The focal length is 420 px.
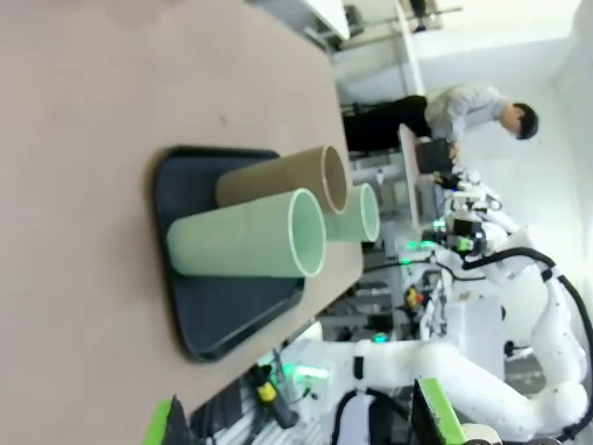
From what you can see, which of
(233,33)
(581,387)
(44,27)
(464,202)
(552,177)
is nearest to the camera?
(44,27)

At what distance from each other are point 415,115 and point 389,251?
0.829 meters

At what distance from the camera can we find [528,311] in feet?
14.058

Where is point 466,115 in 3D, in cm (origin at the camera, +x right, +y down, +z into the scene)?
(102.3, -64.3, 237.2)

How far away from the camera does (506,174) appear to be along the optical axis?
448.4cm

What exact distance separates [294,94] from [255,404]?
64.9 cm

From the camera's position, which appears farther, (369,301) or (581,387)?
(369,301)

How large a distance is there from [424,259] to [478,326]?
530 mm

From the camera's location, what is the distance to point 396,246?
8.258ft

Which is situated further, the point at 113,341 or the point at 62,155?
the point at 113,341

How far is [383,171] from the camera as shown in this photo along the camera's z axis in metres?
2.337

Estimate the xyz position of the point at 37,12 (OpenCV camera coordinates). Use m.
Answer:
(-0.242, -0.206, 0.319)

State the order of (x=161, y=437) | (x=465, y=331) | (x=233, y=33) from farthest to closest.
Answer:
(x=465, y=331)
(x=233, y=33)
(x=161, y=437)

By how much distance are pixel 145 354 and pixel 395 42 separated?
3.852m

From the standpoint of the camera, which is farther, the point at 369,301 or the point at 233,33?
the point at 369,301

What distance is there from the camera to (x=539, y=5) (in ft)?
12.133

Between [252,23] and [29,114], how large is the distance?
1.670 feet

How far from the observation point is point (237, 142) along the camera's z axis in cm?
62.4

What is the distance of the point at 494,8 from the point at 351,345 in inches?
176.52

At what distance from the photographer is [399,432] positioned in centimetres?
307.1

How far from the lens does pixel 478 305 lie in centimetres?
240.1

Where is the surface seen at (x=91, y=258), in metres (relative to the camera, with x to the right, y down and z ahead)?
(-0.190, 0.032, 0.364)

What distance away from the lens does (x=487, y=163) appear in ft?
14.938
